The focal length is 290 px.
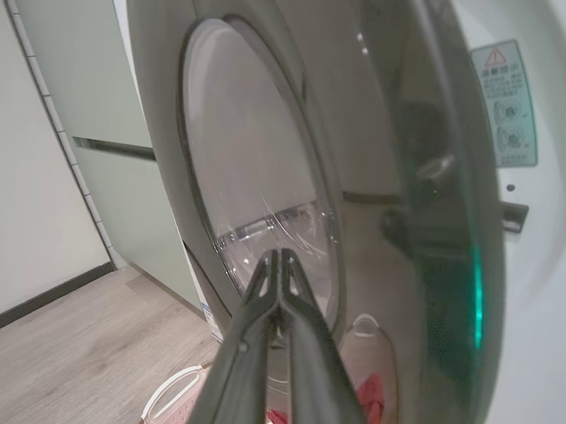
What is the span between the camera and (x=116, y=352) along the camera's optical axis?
74.6 centimetres

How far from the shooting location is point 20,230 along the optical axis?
0.891m

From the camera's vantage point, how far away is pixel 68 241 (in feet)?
3.290

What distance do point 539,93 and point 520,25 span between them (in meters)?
0.044

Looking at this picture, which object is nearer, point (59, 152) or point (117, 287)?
point (59, 152)

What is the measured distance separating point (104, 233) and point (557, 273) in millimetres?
1244

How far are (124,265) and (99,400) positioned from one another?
625mm

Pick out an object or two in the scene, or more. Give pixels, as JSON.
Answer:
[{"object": "door", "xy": [430, 235]}]

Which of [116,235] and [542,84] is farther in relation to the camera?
[116,235]

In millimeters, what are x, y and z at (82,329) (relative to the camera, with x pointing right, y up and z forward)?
(-618, -362, 841)

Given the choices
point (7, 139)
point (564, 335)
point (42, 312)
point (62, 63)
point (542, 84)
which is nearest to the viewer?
point (542, 84)

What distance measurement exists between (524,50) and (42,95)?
113.6 cm

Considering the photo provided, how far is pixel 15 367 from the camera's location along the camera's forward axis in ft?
2.368

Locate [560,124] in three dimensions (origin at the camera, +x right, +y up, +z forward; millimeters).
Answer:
(178, 57, 186)

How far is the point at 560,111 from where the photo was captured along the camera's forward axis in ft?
0.599

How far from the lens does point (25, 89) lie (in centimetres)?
83.7

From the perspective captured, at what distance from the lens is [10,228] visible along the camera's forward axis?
871 millimetres

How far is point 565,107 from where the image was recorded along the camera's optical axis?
0.179 meters
